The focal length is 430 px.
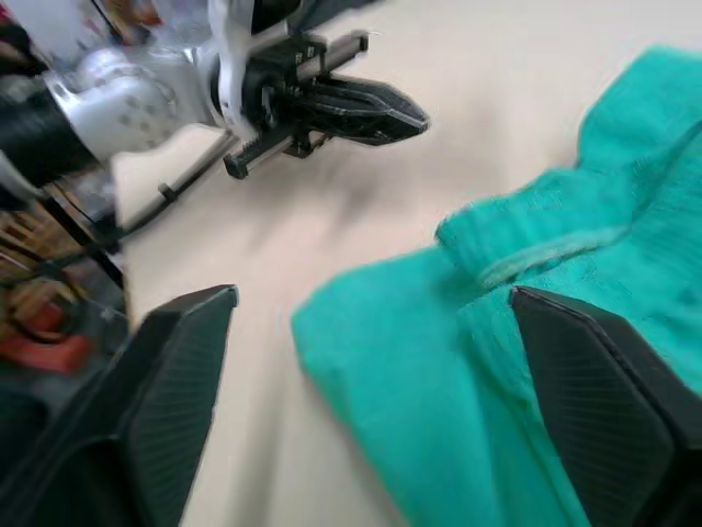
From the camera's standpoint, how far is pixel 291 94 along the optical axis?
0.230 m

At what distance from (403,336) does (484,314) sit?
38mm

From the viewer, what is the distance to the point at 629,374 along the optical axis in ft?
0.207

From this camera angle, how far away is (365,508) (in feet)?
0.452

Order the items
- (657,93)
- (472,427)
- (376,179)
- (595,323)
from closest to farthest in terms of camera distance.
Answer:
(595,323) < (472,427) < (657,93) < (376,179)

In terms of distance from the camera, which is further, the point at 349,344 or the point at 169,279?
the point at 169,279

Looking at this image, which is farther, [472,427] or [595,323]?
[472,427]

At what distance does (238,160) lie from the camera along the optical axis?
22.5 centimetres

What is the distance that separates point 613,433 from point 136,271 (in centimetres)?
29.4

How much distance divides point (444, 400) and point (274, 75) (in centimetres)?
17.8

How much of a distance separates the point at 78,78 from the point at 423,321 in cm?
23.5

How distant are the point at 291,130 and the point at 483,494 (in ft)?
0.647

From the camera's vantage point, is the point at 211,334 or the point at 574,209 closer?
the point at 211,334

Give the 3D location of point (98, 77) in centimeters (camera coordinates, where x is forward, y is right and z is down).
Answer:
(24.3, -14.5, -10.4)

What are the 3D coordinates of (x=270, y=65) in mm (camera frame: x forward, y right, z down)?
(223, -42, -101)

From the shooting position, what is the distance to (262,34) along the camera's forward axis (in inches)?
9.09

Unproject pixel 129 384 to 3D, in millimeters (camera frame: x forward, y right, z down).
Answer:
(61, -31, 18)

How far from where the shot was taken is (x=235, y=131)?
25.5 centimetres

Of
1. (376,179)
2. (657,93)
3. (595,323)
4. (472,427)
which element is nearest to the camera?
(595,323)

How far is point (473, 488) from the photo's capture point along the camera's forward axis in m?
0.126

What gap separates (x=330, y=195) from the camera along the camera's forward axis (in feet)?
0.914

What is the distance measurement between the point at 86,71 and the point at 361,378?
23.1 cm

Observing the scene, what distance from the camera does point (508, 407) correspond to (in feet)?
0.445
